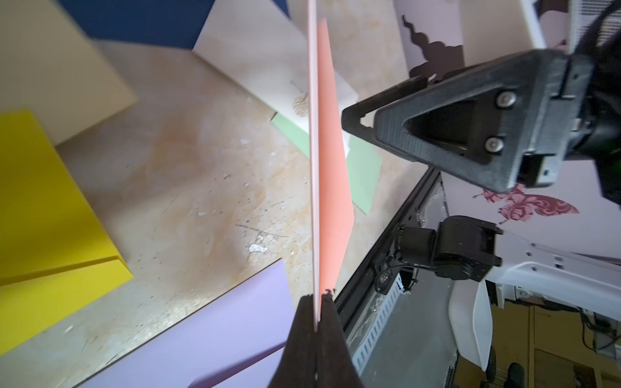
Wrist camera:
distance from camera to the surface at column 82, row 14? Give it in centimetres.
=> 14.6 cm
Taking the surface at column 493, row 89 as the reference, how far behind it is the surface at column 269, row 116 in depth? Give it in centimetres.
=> 13.9 cm
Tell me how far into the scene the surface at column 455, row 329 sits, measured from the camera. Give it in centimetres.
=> 63.2 cm
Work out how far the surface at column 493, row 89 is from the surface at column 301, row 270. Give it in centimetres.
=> 24.1 cm
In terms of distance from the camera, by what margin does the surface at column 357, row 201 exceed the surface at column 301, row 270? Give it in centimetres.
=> 8.5 cm
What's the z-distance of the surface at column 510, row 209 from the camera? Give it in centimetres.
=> 57.7 cm
